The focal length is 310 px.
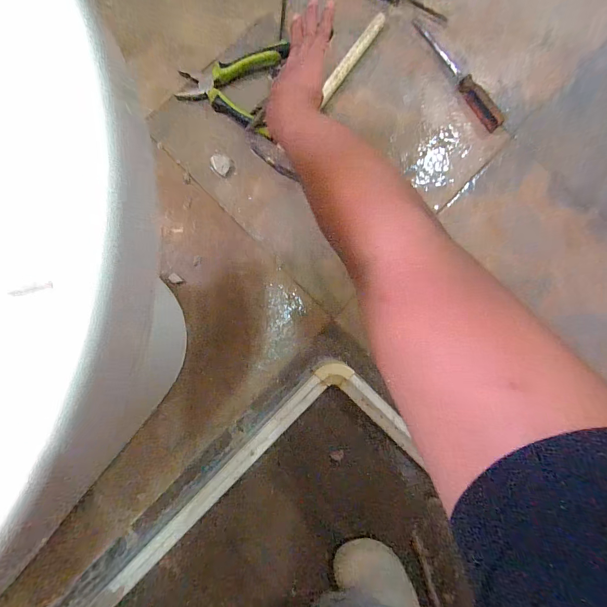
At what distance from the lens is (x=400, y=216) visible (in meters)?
0.175

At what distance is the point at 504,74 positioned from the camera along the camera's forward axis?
22.39 inches

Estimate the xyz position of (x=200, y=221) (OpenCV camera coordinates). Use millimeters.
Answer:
(-170, -136, 514)

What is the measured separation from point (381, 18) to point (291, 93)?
1.245 ft

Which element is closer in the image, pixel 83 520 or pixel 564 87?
pixel 83 520

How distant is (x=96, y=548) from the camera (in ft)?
1.589

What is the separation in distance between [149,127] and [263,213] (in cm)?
24.0

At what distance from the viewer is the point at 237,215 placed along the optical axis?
0.521m

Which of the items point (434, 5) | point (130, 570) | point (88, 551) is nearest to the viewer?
point (130, 570)

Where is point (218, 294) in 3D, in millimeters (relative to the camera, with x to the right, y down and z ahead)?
(-139, -14, 511)

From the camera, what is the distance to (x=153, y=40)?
19.40 inches

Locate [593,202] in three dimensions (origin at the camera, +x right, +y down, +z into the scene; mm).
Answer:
(516, -180, 552)

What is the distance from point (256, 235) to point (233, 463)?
13.98 inches

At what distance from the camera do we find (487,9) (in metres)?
0.573

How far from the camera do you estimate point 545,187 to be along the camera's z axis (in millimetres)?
550

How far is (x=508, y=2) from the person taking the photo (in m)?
0.579

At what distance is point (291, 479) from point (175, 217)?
468 mm

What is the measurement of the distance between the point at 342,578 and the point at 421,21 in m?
0.917

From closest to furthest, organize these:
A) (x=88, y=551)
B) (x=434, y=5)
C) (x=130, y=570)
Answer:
(x=130, y=570) → (x=88, y=551) → (x=434, y=5)

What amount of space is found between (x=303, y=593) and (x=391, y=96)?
81.1 centimetres

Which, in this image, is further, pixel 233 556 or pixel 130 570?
pixel 233 556

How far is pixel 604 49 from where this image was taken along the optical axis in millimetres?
582
